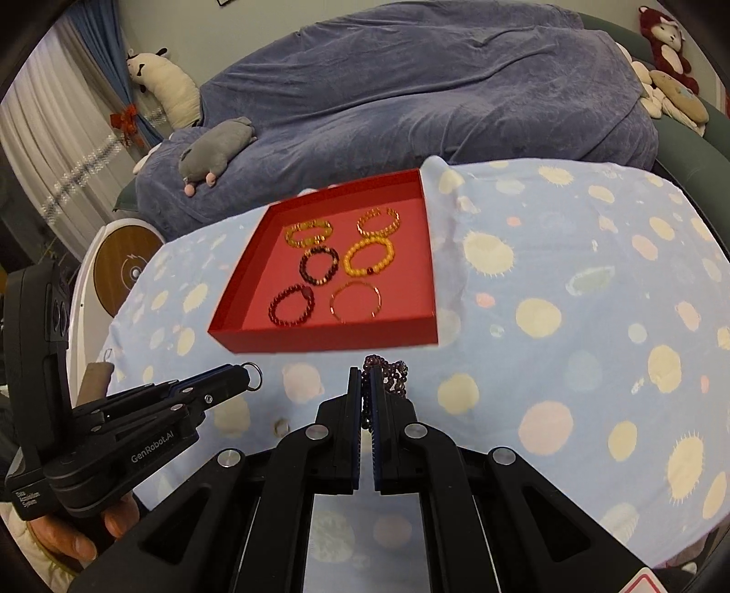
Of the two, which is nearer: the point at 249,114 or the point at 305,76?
the point at 305,76

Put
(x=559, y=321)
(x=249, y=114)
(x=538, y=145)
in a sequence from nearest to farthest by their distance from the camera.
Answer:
(x=559, y=321) → (x=538, y=145) → (x=249, y=114)

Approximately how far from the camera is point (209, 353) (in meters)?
0.329

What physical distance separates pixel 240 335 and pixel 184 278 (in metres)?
0.316

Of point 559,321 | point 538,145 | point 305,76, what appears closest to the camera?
point 559,321

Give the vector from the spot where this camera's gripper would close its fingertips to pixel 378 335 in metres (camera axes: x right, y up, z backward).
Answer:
(0.009, 0.011, -0.114)

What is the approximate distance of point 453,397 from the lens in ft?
0.712

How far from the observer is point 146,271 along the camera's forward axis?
587 millimetres

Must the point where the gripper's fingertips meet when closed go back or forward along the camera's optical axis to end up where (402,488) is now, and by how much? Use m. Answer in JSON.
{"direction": "back", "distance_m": 0.063}

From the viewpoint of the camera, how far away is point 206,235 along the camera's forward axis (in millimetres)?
553

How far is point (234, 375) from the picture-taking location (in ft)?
0.543

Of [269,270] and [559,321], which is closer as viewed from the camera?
[559,321]

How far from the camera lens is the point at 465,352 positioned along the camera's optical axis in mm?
236

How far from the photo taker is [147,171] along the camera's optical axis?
36.74 inches

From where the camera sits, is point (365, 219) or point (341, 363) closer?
point (341, 363)

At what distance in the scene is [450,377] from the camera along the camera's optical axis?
8.98 inches

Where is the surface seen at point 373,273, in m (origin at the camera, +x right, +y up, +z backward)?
(0.008, 0.038, -0.323)

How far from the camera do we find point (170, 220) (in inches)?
41.52

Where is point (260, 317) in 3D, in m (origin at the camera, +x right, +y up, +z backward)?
(-0.133, -0.014, -0.336)

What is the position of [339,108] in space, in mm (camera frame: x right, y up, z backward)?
(-118, 865, -1013)

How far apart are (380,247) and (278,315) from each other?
15.0 centimetres

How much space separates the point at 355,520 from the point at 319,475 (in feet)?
0.546

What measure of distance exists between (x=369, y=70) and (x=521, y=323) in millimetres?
1221

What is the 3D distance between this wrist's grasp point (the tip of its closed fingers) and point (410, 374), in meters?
0.120

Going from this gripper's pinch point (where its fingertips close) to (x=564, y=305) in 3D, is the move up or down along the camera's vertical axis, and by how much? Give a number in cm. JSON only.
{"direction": "up", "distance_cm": 3.7}

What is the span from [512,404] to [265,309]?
294mm

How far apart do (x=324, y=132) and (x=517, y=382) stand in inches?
38.74
